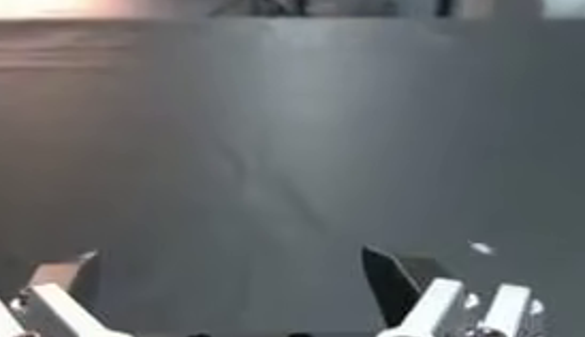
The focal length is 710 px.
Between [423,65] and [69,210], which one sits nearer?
[69,210]

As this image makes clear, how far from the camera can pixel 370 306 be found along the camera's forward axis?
0.33m

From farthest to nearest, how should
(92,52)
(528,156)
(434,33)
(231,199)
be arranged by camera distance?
(434,33) → (92,52) → (528,156) → (231,199)

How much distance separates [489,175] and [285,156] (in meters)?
0.12

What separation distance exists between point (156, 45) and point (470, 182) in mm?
274

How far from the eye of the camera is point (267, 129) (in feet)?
1.50

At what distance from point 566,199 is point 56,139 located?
11.82 inches

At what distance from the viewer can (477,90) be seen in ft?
1.70

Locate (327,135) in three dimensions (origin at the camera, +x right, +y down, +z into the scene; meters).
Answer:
(0.021, -0.022, 0.455)

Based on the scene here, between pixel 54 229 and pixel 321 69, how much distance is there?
0.839ft

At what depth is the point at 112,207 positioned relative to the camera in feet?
1.24

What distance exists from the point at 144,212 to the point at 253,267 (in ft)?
0.23

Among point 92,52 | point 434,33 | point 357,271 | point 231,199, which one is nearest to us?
point 357,271

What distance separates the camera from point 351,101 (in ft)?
1.63

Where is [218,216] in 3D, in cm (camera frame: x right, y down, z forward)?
(-4.0, 2.5, 37.6)

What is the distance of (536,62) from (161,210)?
0.33 meters

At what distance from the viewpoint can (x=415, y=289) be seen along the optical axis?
0.21 m

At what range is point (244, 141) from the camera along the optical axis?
0.44m

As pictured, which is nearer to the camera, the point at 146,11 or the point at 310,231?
the point at 310,231

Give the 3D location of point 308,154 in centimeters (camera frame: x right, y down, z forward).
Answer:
(0.8, -0.9, 43.4)

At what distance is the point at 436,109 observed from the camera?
0.49 m

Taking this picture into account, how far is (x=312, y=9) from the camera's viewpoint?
9.709ft

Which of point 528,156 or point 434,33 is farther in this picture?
point 434,33
